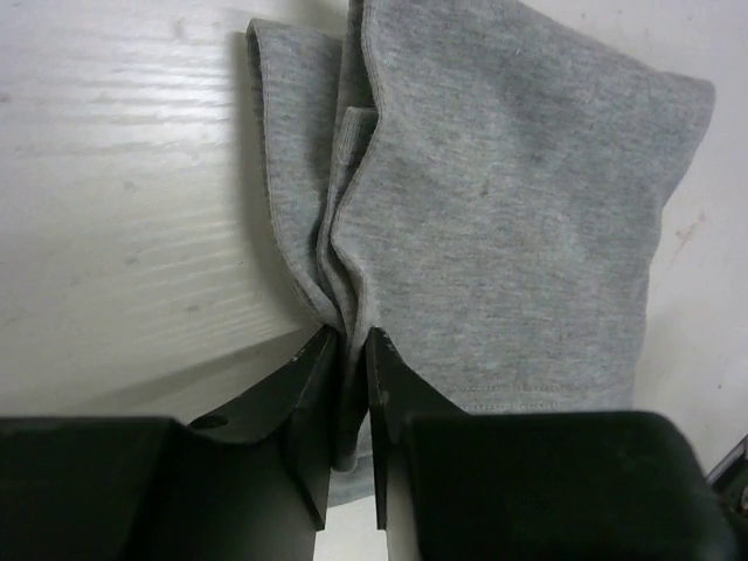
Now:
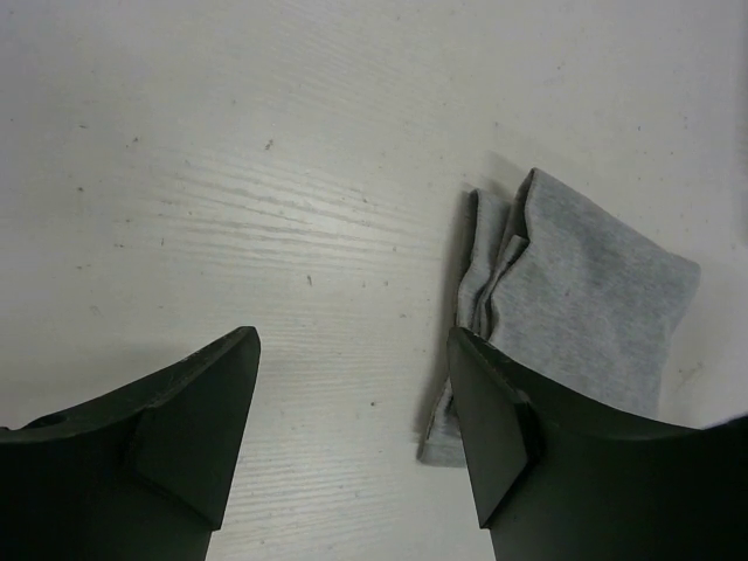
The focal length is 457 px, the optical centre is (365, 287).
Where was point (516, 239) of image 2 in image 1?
[352, 114]
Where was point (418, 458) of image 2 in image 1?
hidden
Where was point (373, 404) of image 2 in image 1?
hidden
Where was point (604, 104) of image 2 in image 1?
out of view
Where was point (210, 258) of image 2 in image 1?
out of view
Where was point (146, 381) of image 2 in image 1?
on the gripper
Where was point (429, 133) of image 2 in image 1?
out of view
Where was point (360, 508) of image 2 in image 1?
out of view
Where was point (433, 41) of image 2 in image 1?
out of view
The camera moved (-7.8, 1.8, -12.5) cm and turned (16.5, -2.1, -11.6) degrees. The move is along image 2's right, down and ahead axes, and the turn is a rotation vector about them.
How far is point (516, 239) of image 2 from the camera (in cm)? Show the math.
Same point in image 1: (352, 114)
Lens distortion: small
With the camera's turn undone = (352, 114) rotated by (-16.5, 2.1, 11.6) degrees = (389, 255)
Parallax in x = 389 - 516 = -127 px
Pixels from centre = 389 - 365 = 24 px
Depth = (focal length * move right - pixels from centre * move ahead) / parallax = (457 * (-7.8) - 24 * (-12.5)) / (-127) = (-3564.6 - (-300)) / (-127) = -3264.6 / (-127) = 25.7 cm
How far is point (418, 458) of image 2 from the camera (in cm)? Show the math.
Same point in image 1: hidden, so can't triangulate
Depth by eye: about 25.4 cm
